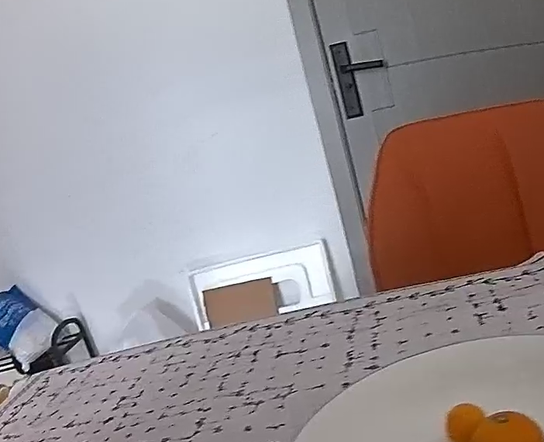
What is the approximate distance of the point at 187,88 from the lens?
1.828 metres

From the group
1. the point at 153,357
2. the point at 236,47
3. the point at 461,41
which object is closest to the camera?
the point at 153,357

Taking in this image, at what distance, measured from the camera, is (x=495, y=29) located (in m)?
1.608

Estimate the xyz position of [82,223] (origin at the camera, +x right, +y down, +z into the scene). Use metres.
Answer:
(-0.676, -0.012, 1.993)

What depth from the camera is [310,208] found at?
182.4cm

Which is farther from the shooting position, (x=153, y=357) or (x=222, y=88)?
(x=222, y=88)

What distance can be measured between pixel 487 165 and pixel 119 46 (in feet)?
4.633

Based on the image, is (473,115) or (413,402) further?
(473,115)

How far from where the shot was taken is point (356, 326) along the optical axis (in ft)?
1.694

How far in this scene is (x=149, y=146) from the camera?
189.0 centimetres

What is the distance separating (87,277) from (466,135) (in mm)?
1569

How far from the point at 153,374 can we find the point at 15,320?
1606 mm

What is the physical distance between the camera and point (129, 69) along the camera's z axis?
185.0 centimetres

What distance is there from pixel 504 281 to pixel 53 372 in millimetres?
539

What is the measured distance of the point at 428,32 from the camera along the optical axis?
1.650 m

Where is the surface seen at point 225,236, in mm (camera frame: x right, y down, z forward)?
(-151, 49, 1897)

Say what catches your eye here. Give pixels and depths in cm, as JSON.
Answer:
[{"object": "small orange fruit", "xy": [463, 423], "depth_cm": 28.1}]

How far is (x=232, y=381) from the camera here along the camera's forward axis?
474 mm
